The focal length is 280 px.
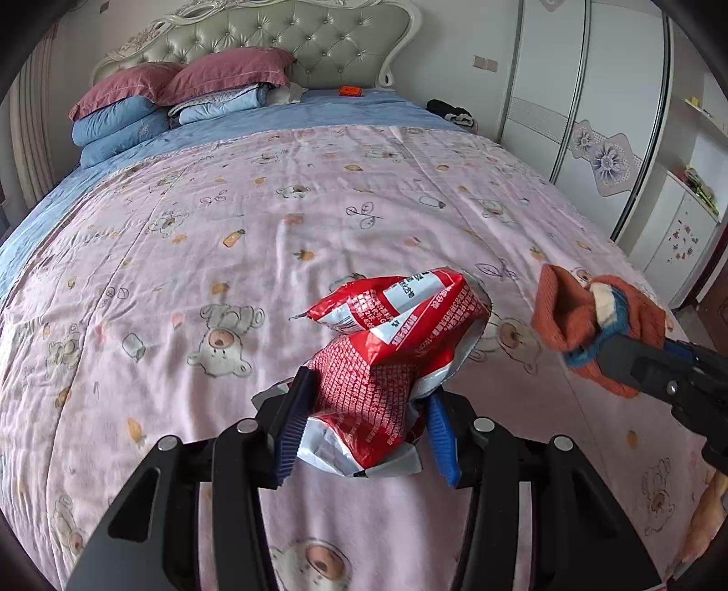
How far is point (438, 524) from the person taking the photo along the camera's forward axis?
3.43 inches

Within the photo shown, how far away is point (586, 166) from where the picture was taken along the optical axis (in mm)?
1013

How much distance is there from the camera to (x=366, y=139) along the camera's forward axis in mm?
410

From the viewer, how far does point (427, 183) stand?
303 millimetres

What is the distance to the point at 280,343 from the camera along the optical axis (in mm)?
150

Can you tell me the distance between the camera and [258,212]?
244 millimetres

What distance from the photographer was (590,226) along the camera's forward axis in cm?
30.1

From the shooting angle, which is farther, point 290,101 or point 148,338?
point 290,101

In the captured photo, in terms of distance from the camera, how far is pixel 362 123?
59.7 centimetres

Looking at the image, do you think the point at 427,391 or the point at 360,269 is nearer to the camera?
the point at 427,391

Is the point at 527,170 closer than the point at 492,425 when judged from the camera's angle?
No

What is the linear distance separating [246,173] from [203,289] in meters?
0.213

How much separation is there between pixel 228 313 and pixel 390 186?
217mm

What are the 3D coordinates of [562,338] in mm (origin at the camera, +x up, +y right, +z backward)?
(-12, 73, -85)

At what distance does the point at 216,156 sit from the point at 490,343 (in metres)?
0.482

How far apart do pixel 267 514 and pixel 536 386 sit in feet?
0.497

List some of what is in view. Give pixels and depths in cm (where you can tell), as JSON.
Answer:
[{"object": "grey padded headboard", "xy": [296, 41]}, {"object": "pink quilt", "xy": [364, 218], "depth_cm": 23.8}, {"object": "big bed", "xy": [227, 204], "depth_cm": 26.0}, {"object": "red snack bag", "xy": [396, 345], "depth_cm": 8.3}]

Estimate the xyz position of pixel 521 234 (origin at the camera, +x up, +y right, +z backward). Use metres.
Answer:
(0.070, 0.156, -0.244)
